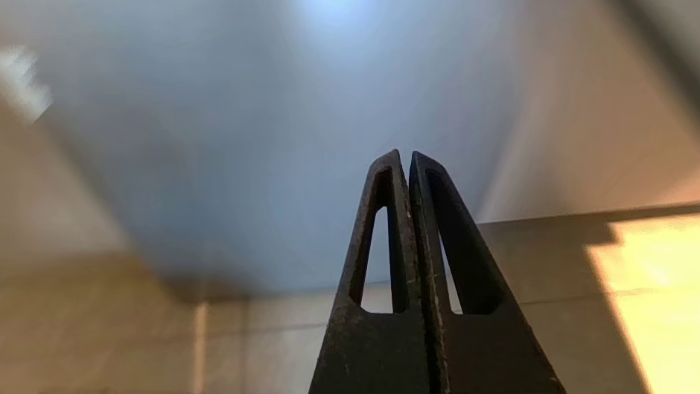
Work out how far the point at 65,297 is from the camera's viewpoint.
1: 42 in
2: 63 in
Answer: 1
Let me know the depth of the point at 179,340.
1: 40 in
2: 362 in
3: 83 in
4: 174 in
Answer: 1
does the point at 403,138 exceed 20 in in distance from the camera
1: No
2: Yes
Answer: 2
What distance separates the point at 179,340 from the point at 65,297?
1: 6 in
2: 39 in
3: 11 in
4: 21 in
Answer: 3
